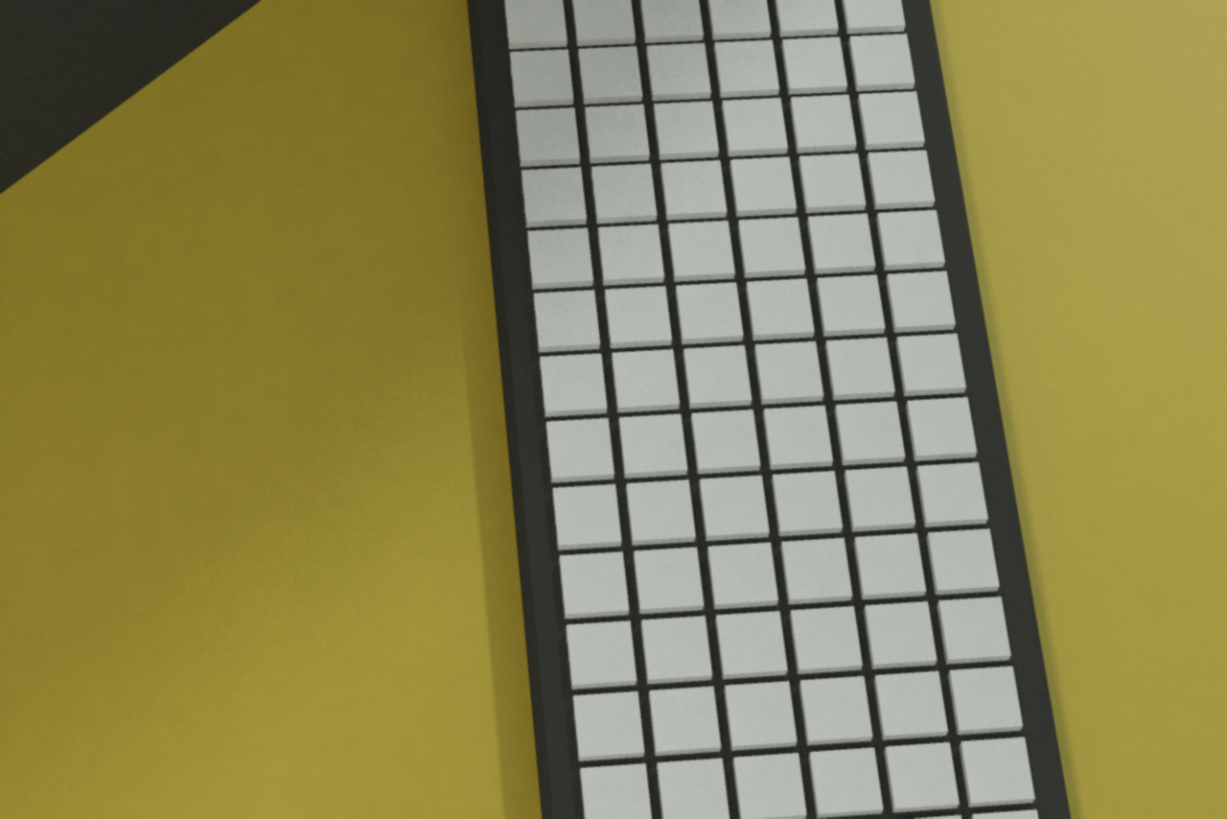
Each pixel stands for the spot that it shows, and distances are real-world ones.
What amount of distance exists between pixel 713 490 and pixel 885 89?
0.444 feet

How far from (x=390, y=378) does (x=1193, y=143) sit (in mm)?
238

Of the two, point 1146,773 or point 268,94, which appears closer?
point 1146,773

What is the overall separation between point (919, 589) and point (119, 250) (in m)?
0.234

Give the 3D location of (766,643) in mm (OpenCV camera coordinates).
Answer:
(38, 59, 765)

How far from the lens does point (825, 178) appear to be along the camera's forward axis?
828 mm

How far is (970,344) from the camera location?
811 millimetres

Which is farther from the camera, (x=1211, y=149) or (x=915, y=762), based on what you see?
(x=1211, y=149)

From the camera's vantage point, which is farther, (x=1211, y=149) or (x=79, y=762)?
(x=1211, y=149)

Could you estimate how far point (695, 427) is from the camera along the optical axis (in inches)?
31.14

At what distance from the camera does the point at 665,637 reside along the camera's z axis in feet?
2.506

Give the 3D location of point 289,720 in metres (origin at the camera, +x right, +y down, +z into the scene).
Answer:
(-0.081, 0.078, 0.765)

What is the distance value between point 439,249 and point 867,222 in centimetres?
11.6

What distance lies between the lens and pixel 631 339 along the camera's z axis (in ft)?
2.629

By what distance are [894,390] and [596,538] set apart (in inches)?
3.60

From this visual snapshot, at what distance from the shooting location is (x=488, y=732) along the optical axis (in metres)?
0.767

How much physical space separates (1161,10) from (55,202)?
32.0 cm

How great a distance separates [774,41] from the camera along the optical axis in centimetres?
85.0

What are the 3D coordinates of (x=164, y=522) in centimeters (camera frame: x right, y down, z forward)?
(-11.6, 2.9, 78.7)

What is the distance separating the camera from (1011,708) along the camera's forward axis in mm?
761

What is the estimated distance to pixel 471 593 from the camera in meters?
0.784
